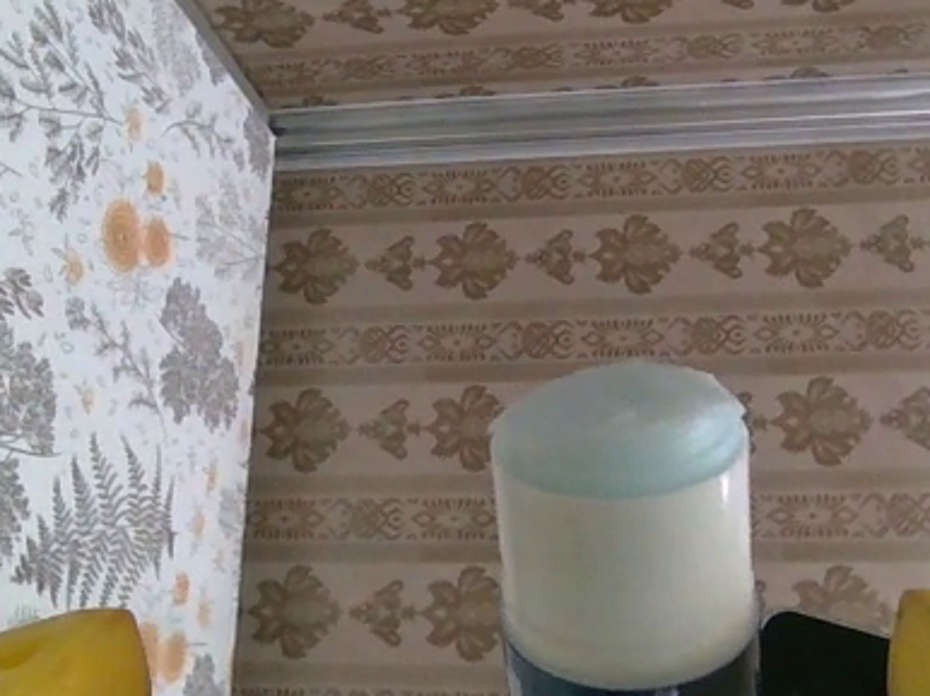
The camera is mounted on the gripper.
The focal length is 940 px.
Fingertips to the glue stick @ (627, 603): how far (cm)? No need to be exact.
2cm
